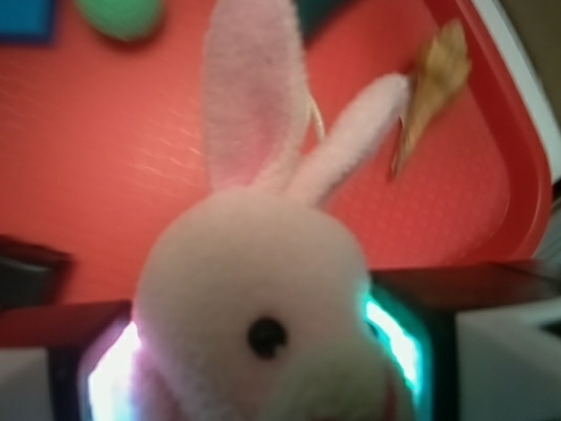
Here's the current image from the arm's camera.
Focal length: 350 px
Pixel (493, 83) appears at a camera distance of 19.5 centimetres.
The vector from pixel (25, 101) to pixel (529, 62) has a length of 30.7 centimetres.
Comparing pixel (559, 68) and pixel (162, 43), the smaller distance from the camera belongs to pixel (162, 43).
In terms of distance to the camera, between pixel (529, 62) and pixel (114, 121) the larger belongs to pixel (529, 62).
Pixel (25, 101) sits 16.2 centimetres from the camera.
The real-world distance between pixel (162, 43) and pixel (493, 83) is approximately 18.5 centimetres.
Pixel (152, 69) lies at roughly 17.3 centimetres from the camera.
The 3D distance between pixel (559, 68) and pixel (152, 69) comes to 24.8 centimetres.
